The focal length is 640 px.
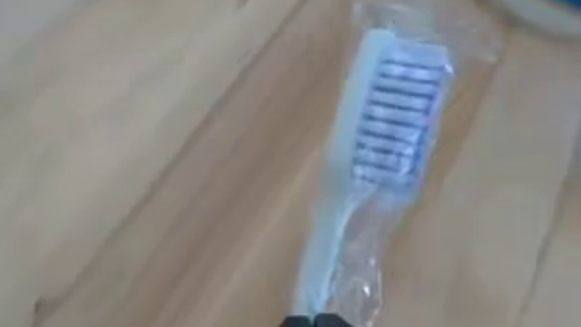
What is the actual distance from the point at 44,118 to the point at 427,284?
0.413 ft

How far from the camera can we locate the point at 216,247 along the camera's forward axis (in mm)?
178

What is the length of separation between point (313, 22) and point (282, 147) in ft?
0.19

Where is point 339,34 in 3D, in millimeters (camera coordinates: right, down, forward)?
(17, -47, 238)

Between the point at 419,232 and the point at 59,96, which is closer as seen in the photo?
the point at 59,96

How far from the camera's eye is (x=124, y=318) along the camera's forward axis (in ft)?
0.52

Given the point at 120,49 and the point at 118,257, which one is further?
the point at 120,49

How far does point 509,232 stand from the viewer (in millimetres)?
225

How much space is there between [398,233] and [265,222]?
0.05 meters

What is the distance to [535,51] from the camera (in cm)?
28.0

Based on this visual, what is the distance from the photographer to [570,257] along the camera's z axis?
23.2cm

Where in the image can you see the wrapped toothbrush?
(382, 126)

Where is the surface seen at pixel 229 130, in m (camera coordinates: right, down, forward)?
(-0.019, -0.010, 0.199)

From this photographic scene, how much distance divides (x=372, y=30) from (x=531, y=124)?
0.07m

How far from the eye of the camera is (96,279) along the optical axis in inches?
6.29

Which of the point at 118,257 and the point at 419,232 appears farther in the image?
the point at 419,232

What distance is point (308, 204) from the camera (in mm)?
197

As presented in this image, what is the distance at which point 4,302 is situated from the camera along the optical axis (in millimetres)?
148
